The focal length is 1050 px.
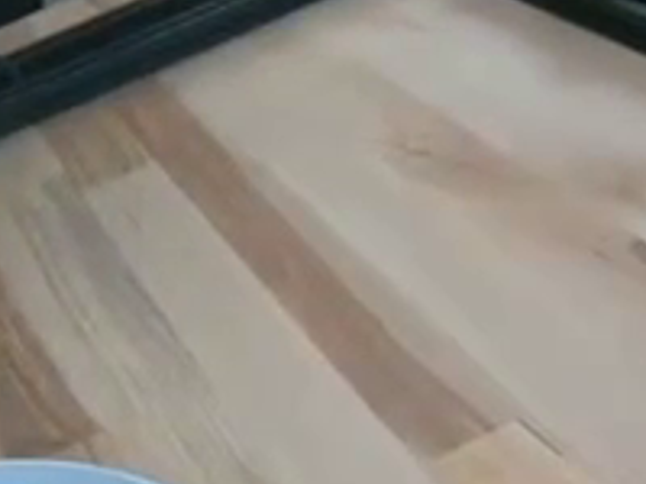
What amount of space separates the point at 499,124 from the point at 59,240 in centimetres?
21.9

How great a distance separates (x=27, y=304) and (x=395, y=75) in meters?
0.237

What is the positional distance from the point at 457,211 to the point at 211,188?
0.126 meters

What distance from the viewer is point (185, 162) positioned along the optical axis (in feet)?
1.856

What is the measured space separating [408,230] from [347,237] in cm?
2.6

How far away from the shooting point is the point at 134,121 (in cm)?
61.5

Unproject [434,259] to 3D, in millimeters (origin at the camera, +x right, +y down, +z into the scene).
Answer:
(44, 9, 459)

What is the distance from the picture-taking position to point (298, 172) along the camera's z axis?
0.535m

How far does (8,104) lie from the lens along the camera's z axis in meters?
0.634

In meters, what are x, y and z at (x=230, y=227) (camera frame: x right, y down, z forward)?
(-0.045, -0.006, 0.508)

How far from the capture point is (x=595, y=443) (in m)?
0.363

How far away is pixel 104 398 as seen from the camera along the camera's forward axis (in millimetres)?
419

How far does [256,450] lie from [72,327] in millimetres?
125

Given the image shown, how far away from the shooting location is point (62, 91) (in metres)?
0.647

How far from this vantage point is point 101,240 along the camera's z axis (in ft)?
1.698

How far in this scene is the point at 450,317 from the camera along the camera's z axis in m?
0.427

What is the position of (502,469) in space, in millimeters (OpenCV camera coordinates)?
(57, 76, 359)
